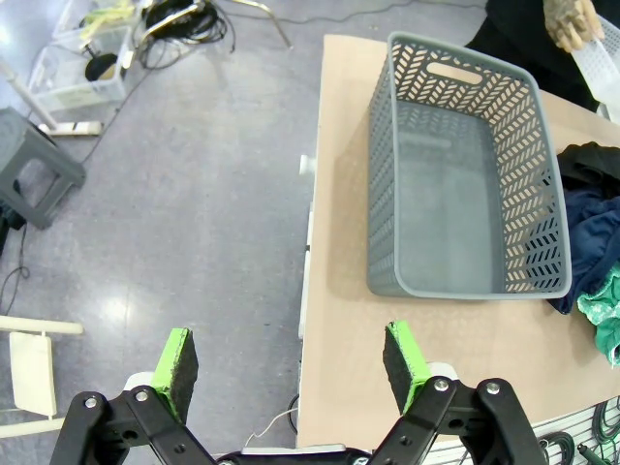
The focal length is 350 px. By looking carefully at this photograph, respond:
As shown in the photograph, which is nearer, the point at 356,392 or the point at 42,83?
the point at 356,392

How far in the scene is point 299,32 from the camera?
5.160 feet

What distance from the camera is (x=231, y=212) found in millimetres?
1313

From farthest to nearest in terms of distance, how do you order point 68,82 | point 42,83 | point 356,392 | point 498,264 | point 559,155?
point 68,82 > point 42,83 > point 559,155 > point 498,264 > point 356,392

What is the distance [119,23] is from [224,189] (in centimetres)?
106.7

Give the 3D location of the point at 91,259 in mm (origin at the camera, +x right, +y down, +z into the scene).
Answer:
(-871, 97, 1211)

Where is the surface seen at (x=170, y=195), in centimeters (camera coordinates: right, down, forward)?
(-54.8, -15.6, 130.5)

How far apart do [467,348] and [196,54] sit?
1.660 meters

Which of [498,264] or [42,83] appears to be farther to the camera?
[42,83]

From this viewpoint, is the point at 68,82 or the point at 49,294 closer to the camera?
the point at 49,294

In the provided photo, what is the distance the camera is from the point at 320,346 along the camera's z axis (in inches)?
15.45

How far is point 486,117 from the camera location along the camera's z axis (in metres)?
0.485

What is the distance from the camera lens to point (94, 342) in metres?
1.131

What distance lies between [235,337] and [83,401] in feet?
3.902

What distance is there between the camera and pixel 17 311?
1.111 meters

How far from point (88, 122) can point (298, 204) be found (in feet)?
3.506

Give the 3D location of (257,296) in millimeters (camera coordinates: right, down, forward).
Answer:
(-192, 225, 1250)

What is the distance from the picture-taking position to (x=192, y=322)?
120.1cm

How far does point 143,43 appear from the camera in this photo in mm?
1445

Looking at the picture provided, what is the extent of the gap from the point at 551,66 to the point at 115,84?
158.2 cm

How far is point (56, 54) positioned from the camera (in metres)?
1.349

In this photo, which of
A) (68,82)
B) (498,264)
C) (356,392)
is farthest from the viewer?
(68,82)

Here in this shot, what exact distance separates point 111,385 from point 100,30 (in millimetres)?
1618
